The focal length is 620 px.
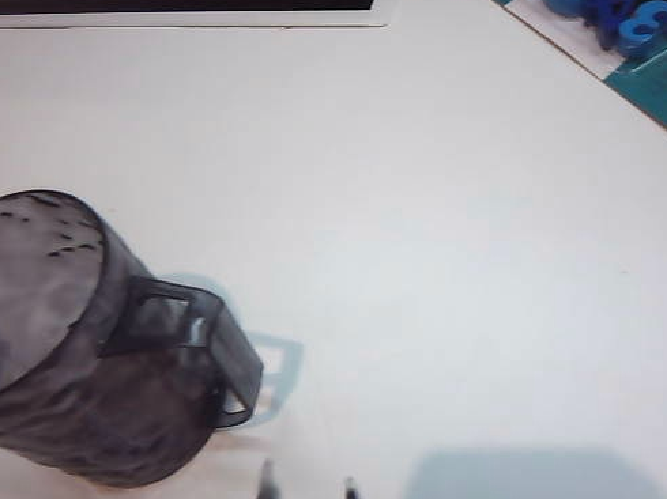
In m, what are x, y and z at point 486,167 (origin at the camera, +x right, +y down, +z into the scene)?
(0.073, -0.039, 0.292)

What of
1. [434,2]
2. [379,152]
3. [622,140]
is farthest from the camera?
[434,2]

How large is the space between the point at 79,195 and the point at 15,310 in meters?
0.124

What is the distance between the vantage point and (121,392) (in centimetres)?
19.8

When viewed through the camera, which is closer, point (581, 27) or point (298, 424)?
point (298, 424)

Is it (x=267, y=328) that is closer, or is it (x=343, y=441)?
(x=343, y=441)

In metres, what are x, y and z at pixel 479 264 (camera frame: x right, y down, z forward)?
(0.063, 0.006, 0.265)

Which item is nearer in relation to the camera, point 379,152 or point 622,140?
point 622,140

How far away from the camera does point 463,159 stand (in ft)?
0.982

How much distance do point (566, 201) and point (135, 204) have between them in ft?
0.720

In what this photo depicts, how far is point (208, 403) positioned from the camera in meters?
0.243

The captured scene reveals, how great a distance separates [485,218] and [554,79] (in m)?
0.092

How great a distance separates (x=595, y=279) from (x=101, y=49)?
1.147 feet

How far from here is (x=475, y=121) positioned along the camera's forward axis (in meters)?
0.311

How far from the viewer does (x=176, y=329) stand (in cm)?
19.0

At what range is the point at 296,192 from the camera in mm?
314

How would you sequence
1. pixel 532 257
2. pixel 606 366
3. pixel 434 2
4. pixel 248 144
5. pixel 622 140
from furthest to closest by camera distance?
pixel 434 2 > pixel 248 144 > pixel 622 140 > pixel 532 257 > pixel 606 366

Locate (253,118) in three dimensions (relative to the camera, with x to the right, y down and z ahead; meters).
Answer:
(-0.045, -0.073, 0.352)

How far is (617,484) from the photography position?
0.672 ft

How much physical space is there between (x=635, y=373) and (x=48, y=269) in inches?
8.79

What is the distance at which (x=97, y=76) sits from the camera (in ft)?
1.351

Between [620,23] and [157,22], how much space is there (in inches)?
11.50

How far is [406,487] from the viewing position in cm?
22.2
